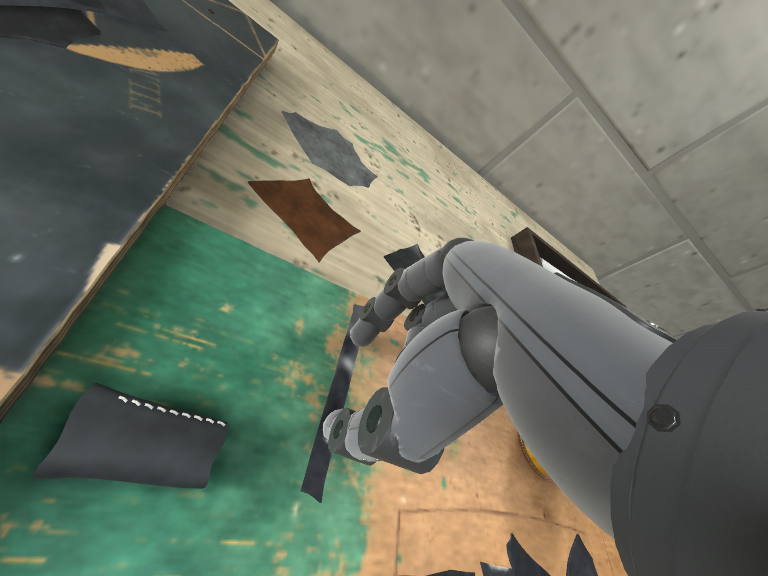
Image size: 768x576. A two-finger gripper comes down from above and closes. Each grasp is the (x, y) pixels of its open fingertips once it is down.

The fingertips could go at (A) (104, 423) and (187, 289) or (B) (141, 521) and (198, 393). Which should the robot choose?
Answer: B

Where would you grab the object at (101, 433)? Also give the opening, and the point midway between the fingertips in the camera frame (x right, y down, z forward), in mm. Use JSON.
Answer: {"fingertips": [[108, 525], [176, 380]], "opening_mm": 48, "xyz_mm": [-88, 58, 118]}

